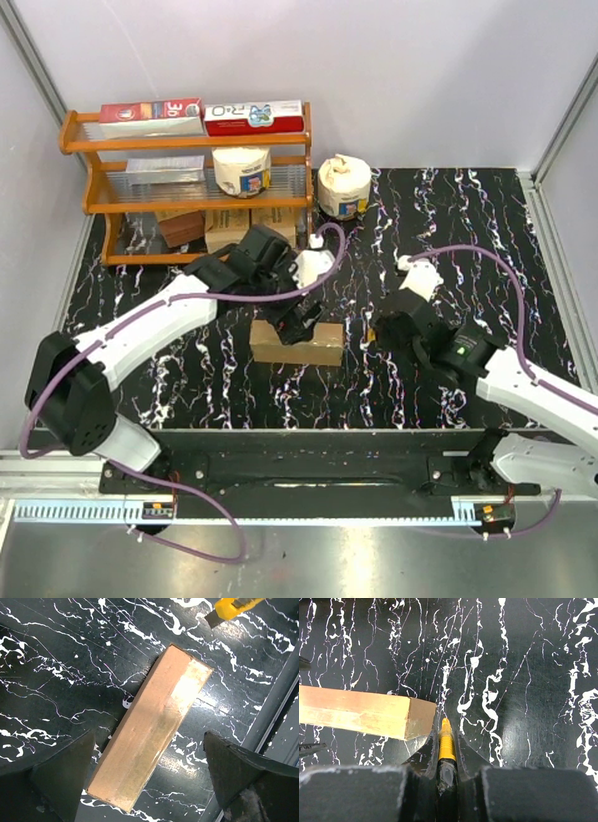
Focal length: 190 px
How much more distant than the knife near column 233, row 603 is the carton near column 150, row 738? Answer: 3.9 centimetres.
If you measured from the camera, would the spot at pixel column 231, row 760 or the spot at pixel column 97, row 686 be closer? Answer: The spot at pixel column 231, row 760.
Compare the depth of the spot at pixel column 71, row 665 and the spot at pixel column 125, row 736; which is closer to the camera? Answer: The spot at pixel column 125, row 736.
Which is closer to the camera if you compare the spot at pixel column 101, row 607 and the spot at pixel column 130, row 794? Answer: The spot at pixel column 130, row 794.
